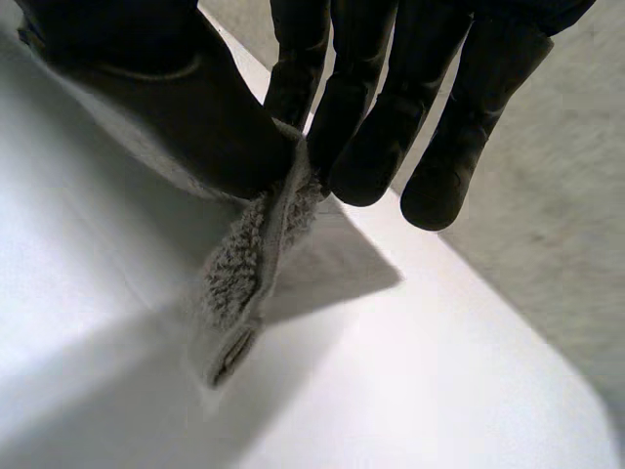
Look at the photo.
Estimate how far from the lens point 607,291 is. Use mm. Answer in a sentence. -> In this image, the depth of point 607,291 is roughly 573 millimetres.
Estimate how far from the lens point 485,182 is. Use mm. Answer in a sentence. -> In this image, the depth of point 485,182 is roughly 623 millimetres.
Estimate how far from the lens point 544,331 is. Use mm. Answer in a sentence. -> In this image, the depth of point 544,331 is roughly 628 millimetres.
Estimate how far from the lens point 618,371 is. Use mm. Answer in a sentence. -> In this image, the depth of point 618,371 is roughly 588 millimetres.
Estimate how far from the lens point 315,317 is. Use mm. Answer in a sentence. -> In this image, the depth of point 315,317 is roughly 409 millimetres.
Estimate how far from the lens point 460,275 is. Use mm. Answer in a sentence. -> In this image, the depth of point 460,275 is roughly 620 millimetres.
